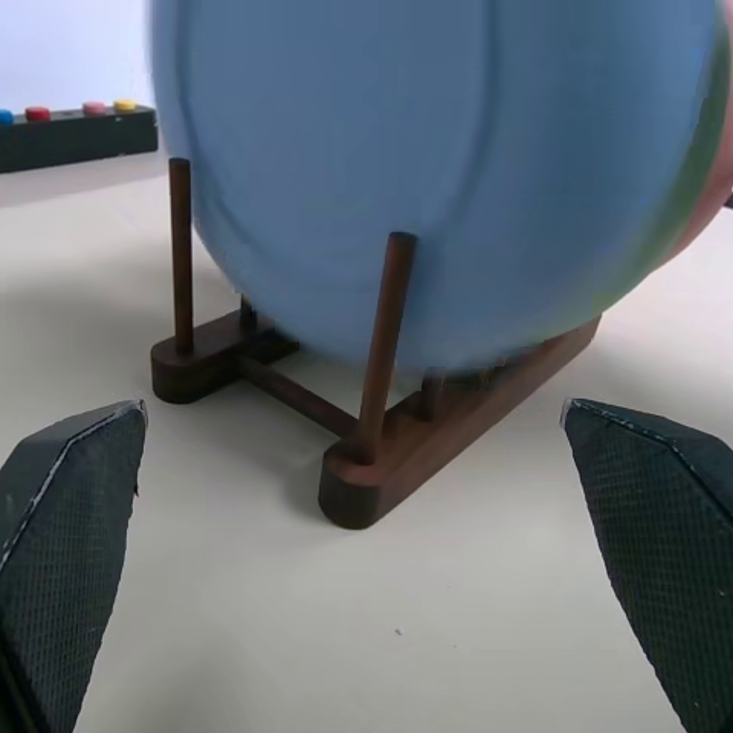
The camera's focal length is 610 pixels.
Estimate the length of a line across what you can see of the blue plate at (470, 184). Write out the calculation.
Actual size ≈ 15.5 cm
Opposite edges: (194, 184), (674, 184)
Size in pixels = 674 - 194 = 480 px
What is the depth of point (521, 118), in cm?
14.2
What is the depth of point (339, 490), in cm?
19.6
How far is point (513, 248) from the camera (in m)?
0.158
